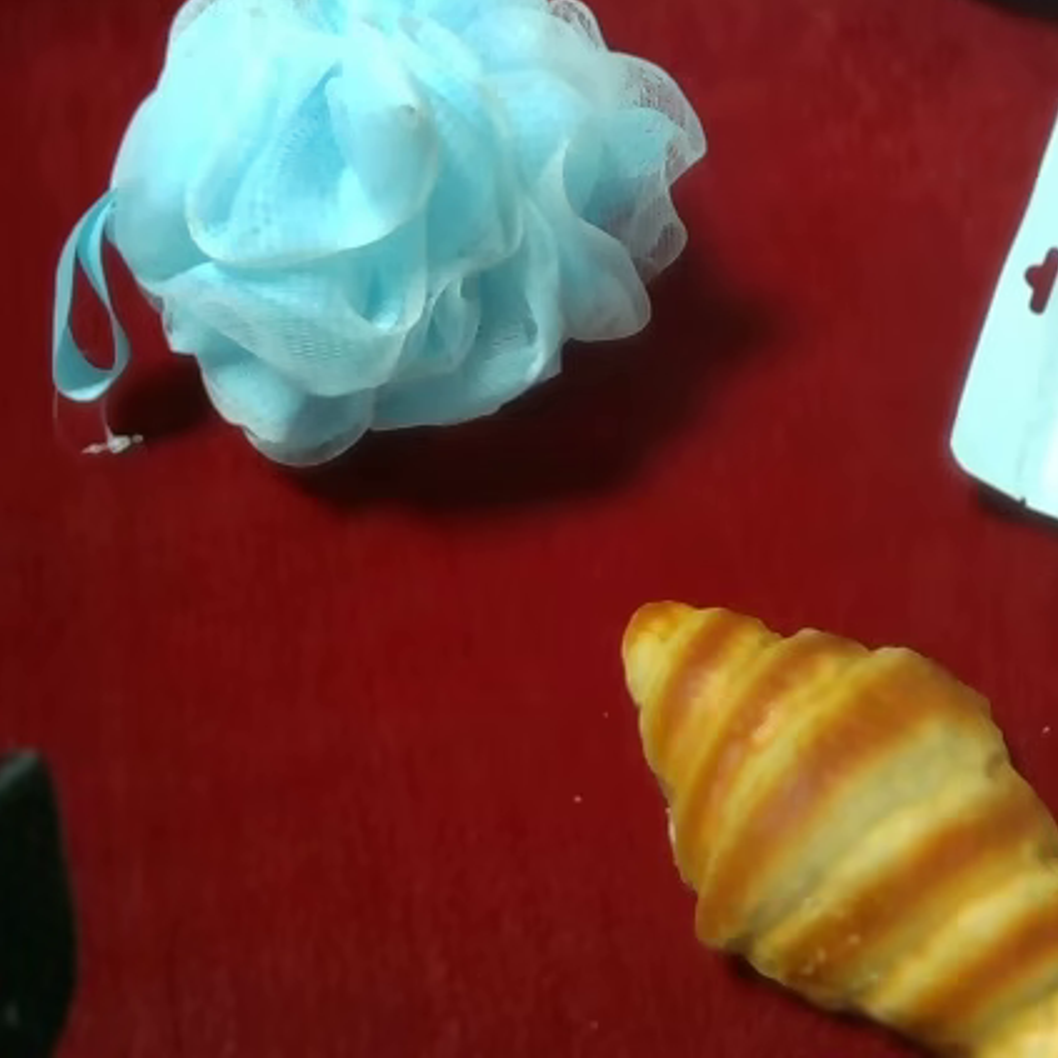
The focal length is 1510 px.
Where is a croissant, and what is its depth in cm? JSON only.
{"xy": [879, 836], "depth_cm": 32.0}
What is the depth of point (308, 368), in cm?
36.2
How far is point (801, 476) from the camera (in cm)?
42.1
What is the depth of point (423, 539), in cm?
40.9
